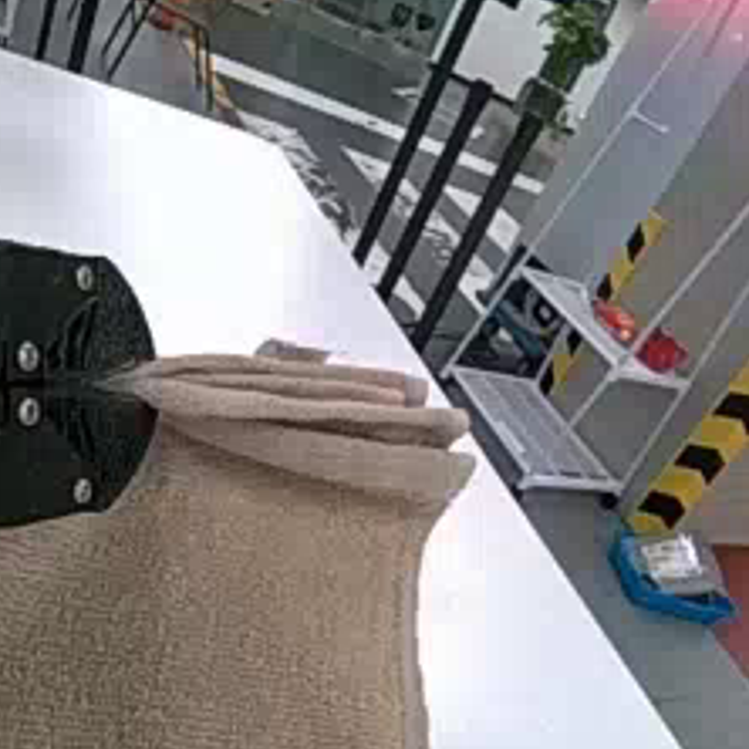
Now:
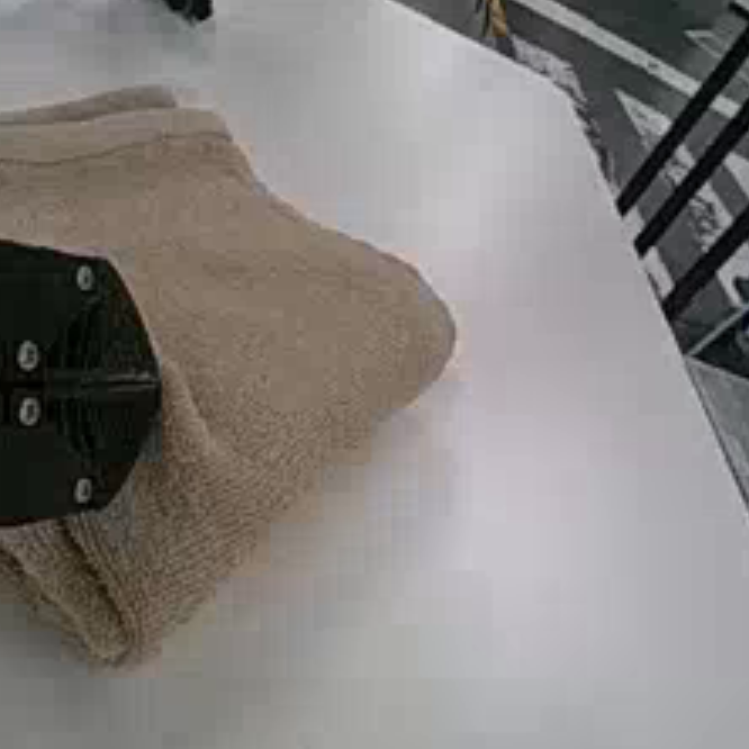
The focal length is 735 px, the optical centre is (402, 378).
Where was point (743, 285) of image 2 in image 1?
[484, 295]
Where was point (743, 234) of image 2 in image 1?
[469, 251]
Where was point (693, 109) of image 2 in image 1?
[404, 152]
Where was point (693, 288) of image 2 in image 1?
[441, 305]
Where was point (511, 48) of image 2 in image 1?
[237, 120]
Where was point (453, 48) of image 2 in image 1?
[185, 125]
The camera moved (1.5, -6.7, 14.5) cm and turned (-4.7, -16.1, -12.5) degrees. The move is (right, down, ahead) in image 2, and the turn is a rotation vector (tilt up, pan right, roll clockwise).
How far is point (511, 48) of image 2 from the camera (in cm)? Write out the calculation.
Same point in image 1: (237, 120)
Lens distortion: small
Corrected for the turn = (237, 120) rotated by (4.7, 16.1, 12.5) degrees = (510, 46)
Disparity in y = 46 − 48 = -2 px, too small to triangulate
Depth by eye ≈ 401.4 cm
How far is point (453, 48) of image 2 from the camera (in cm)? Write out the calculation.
Same point in image 1: (185, 125)
Lens distortion: small
Corrected for the turn = (185, 125) rotated by (4.7, 16.1, 12.5) degrees = (458, 46)
Disparity in x = 458 − 453 = 5 px, too small to triangulate
Depth by eye ≈ 70.0 cm
